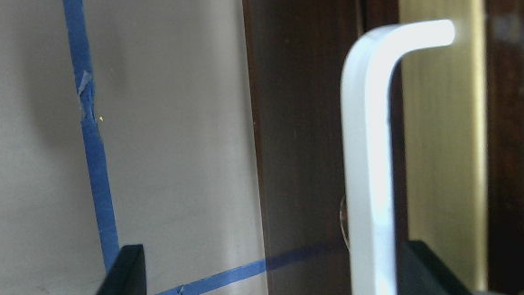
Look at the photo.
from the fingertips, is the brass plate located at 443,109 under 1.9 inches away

no

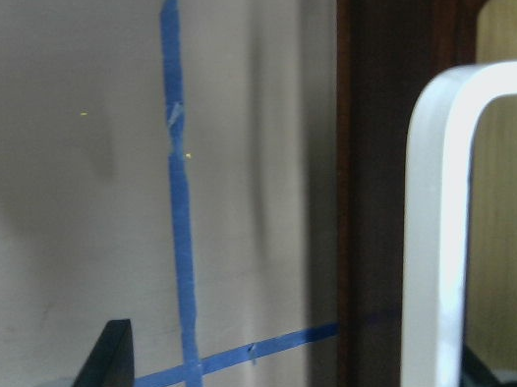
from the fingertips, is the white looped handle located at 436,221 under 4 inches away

yes

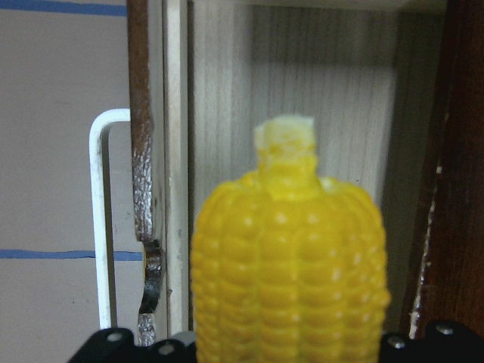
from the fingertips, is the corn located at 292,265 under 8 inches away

yes

